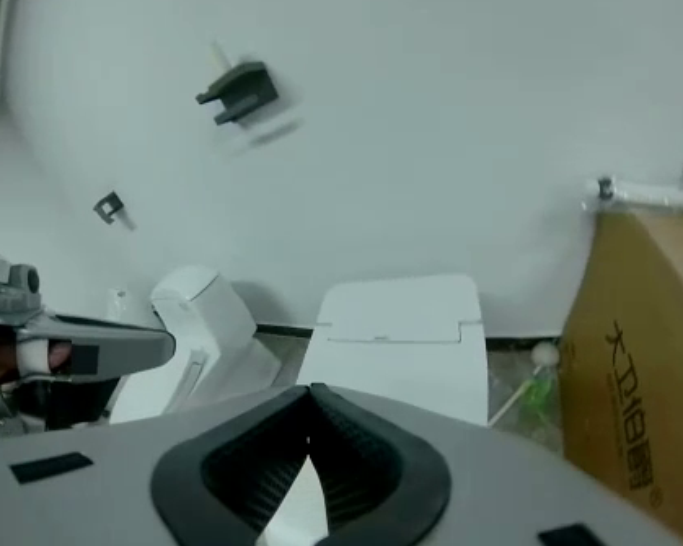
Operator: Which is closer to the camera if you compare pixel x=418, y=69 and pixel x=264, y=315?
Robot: pixel x=418, y=69
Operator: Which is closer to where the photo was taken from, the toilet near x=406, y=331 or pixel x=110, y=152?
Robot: the toilet near x=406, y=331
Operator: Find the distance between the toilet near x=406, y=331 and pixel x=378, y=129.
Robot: 18.1 inches
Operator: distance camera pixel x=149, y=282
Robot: 61.1 inches
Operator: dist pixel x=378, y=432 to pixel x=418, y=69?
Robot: 23.2 inches
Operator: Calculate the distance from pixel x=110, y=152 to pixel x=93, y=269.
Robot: 51.2 inches
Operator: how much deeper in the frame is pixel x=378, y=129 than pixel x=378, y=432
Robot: 17.6 inches
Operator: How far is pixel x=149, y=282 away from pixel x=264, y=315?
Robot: 43.9 inches
